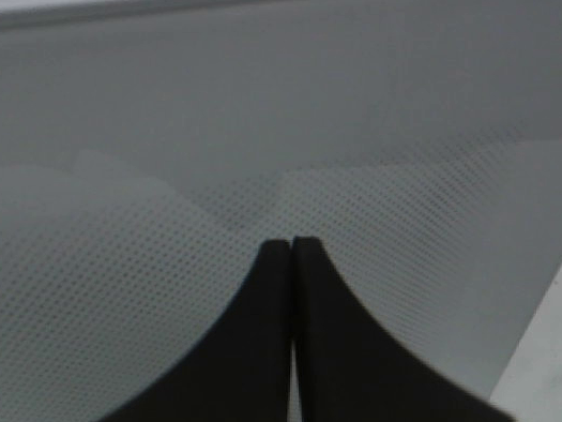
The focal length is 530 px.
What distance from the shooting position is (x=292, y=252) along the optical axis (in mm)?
112

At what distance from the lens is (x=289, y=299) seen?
9.8 cm

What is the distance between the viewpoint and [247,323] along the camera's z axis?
85 millimetres

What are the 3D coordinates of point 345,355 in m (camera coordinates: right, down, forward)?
(0.009, 0.020, 0.075)

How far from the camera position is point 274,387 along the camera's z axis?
0.220 feet

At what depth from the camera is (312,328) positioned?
8.4 cm

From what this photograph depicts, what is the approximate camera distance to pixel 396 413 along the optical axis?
59 mm

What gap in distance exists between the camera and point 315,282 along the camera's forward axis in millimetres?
97

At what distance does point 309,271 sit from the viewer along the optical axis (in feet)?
0.33

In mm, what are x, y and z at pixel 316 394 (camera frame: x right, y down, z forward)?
(4, 22, 66)

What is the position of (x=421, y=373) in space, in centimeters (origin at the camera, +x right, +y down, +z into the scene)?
(1.8, 2.1, 7.1)

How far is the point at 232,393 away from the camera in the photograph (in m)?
0.07
